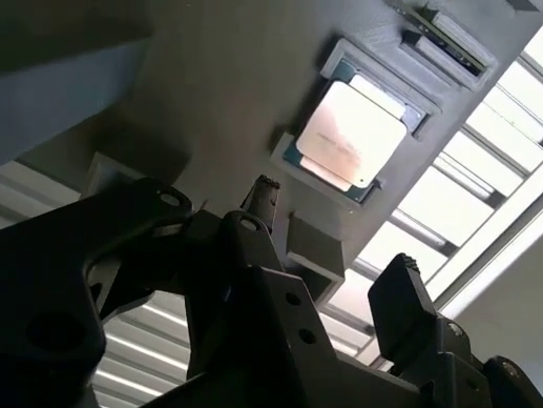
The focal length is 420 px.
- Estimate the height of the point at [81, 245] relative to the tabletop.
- 14.1 cm.
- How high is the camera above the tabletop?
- 20.8 cm.
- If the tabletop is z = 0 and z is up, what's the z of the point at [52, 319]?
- 16.0 cm.
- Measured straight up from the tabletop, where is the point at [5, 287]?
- 15.7 cm.
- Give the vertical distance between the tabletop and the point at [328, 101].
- 1.7 cm.
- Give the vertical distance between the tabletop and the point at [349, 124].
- 1.8 cm.
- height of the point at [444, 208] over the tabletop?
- 0.0 cm.
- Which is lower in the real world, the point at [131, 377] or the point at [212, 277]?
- The point at [131, 377].
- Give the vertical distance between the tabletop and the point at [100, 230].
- 13.4 cm.
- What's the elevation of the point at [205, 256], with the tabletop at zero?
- 12.1 cm.
